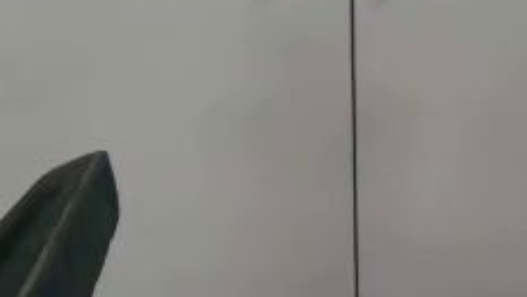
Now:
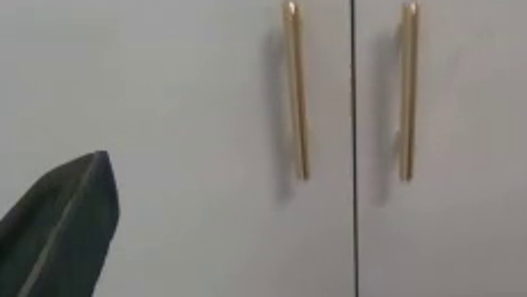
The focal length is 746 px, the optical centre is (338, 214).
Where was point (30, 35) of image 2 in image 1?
out of view
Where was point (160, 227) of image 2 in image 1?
[115, 29]
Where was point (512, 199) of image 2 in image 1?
out of view
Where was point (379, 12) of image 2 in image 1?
out of view
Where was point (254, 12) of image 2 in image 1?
out of view
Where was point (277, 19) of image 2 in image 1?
out of view
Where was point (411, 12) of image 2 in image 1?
out of view
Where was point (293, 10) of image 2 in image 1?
out of view
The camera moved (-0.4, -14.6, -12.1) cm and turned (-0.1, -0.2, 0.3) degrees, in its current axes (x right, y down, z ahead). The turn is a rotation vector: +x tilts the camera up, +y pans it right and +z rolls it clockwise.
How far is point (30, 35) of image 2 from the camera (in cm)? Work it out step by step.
In image 1: out of view, so can't triangulate
Estimated depth ≈ 54.0 cm
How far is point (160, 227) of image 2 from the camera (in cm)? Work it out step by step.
In image 1: (115, 29)
Lens distortion: small
Without the rotation = (115, 29) rotated by (0.1, 0.2, -0.3) degrees = (117, 29)
Shift in y = 29 - 227 = -198 px
Pixels from centre = 29 - 214 = -185 px
Depth = (focal length * move down - pixels from centre * move ahead) / shift = (746 * (-14.6) - (-185) * (-12.1)) / (-198) = (-10891.6 - 2238.5) / (-198) = -13130.1 / (-198) = 66.3 cm
